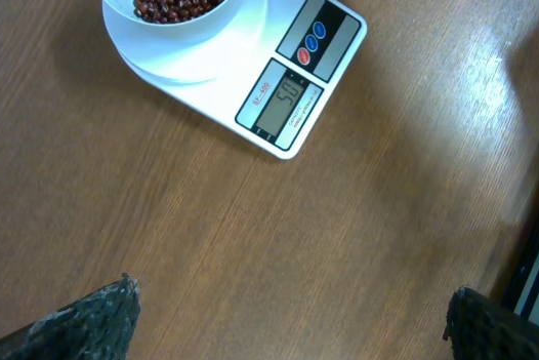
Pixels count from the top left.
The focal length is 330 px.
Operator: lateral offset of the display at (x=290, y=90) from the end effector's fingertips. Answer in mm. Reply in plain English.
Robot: Relative to the jaws, the side-to-side position of the display at (x=290, y=90) is 7 mm left.
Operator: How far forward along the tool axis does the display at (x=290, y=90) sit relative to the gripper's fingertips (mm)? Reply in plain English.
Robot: Along where the gripper points, the separation between its tips and the display at (x=290, y=90) is 235 mm.
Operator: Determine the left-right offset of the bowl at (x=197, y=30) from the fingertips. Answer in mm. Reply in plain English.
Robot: Measured left/right from the fingertips, the bowl at (x=197, y=30) sits 77 mm left.
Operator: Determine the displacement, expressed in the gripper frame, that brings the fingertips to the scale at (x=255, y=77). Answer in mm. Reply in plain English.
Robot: The displacement from the fingertips to the scale at (x=255, y=77) in the end-effector frame is 38 mm left, 28 mm up and 237 mm forward.
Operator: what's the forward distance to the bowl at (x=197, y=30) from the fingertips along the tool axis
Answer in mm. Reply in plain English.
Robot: The along-axis distance from the fingertips to the bowl at (x=197, y=30) works out to 205 mm.
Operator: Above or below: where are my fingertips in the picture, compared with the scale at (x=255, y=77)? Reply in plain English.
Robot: The fingertips appear below the scale at (x=255, y=77) in the picture.
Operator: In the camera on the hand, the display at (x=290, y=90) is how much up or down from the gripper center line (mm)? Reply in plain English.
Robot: Measured in the wrist cam image, the display at (x=290, y=90)'s vertical distance from the end effector's aim line is 17 mm up.
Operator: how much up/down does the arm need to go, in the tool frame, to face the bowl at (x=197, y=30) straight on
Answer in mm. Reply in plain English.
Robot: In the gripper's own frame, the bowl at (x=197, y=30)'s up/down displacement from the approach line is 67 mm up.
